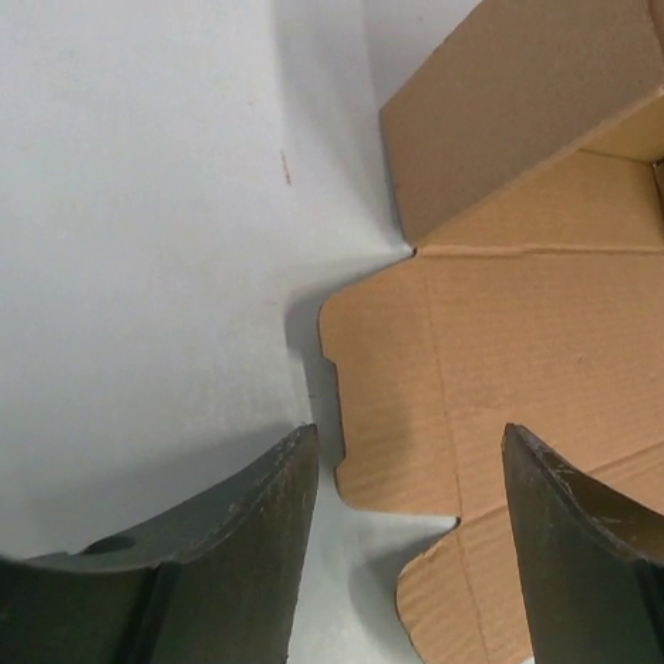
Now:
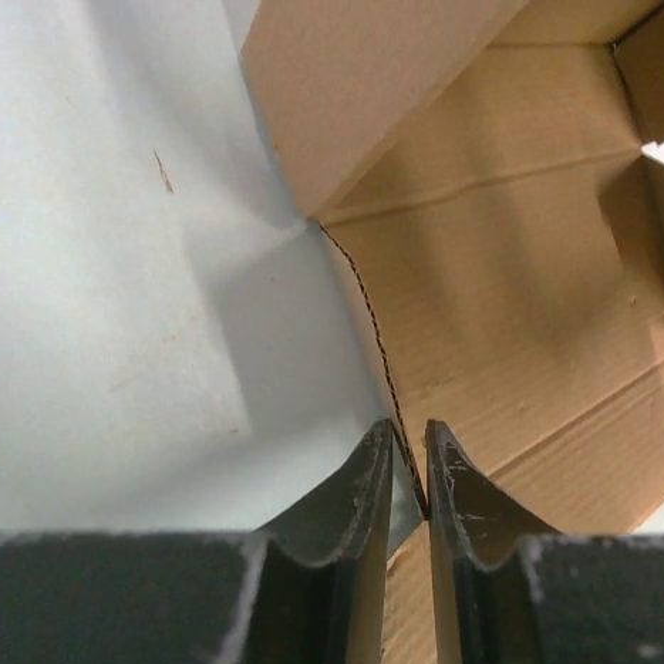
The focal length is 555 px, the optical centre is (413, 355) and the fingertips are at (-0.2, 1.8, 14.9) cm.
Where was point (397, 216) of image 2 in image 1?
[474, 261]
